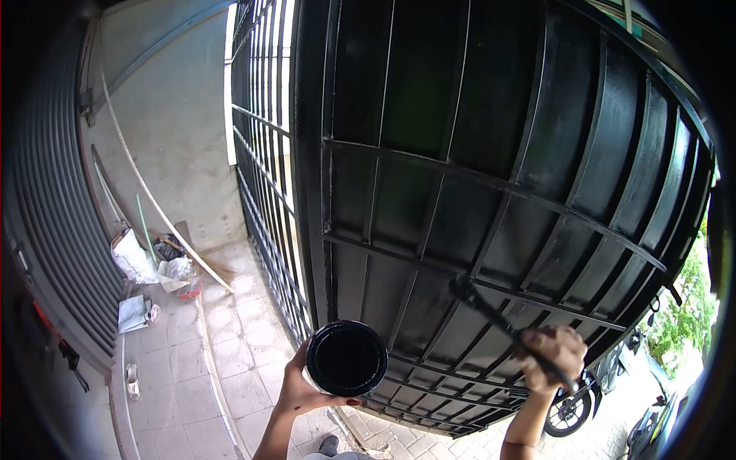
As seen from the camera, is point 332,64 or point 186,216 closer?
point 332,64

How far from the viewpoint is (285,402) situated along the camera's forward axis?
255mm

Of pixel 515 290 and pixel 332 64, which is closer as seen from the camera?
pixel 332 64

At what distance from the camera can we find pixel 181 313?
49.12 inches

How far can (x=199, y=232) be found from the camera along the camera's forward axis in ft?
6.278

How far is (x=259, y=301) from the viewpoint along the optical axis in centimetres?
165.3

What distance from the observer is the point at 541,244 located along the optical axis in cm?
35.3

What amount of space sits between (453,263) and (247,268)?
1962 millimetres

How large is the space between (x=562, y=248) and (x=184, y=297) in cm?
203.5

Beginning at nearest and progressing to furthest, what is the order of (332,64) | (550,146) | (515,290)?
1. (550,146)
2. (332,64)
3. (515,290)

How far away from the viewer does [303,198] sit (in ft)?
1.564

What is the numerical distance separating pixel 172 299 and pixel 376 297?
5.530 feet

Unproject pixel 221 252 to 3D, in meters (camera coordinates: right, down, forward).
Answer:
(-1.463, 0.141, 2.082)

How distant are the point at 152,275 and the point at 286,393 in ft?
6.560

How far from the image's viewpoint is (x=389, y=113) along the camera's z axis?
13.04 inches

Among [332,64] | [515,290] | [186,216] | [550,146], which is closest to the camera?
[550,146]

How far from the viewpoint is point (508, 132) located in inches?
11.02

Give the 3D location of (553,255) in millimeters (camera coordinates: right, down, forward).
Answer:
(361, 32, 346)

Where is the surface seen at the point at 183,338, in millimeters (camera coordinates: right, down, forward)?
(-1195, 655, 1099)

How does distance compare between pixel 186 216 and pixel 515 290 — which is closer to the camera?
pixel 515 290

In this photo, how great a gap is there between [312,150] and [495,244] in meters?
0.381

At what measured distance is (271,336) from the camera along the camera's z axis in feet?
4.736

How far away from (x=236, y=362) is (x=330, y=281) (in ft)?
3.820
